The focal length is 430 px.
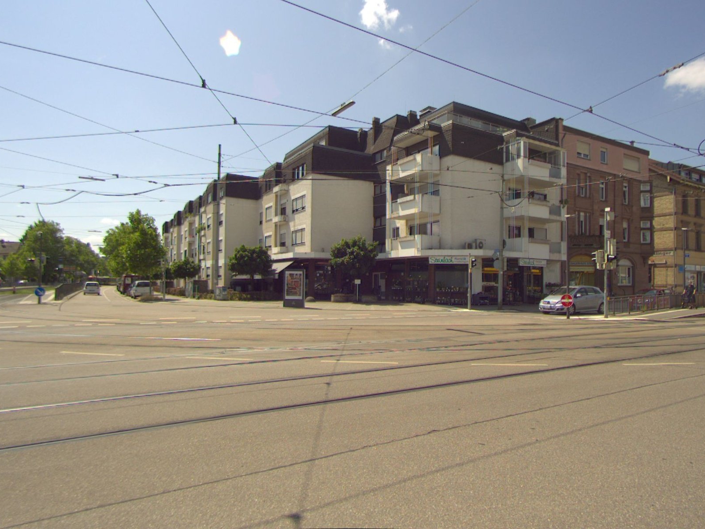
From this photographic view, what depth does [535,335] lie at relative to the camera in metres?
12.5

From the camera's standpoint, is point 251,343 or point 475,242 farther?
point 475,242

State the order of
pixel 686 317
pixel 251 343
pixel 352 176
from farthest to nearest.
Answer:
pixel 352 176 → pixel 686 317 → pixel 251 343

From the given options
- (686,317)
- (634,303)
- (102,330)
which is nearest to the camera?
(102,330)

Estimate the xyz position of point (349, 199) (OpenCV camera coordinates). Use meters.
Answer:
(-0.25, -5.43, 37.68)

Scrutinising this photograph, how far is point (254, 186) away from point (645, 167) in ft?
143

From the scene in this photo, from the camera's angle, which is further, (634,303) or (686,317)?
(634,303)

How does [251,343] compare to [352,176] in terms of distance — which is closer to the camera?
[251,343]

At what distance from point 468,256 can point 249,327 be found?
690 inches

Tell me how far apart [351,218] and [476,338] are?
88.2 ft

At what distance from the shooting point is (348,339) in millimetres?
11227

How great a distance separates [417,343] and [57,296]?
3048cm

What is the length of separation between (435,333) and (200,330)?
679 cm

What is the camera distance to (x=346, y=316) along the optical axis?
18489 mm

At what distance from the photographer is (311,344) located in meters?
10.2

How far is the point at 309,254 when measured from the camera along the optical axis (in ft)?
117

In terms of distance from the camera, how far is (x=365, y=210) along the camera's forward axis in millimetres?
38456

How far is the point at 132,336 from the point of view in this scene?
36.4 feet

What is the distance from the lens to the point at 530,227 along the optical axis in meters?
34.7

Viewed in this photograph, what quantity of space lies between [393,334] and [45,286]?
2662 centimetres

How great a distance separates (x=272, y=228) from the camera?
41550mm

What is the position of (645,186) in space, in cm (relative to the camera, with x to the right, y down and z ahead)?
(2884, -740, 4270)

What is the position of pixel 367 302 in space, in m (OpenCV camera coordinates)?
(1.00, 2.39, 28.67)
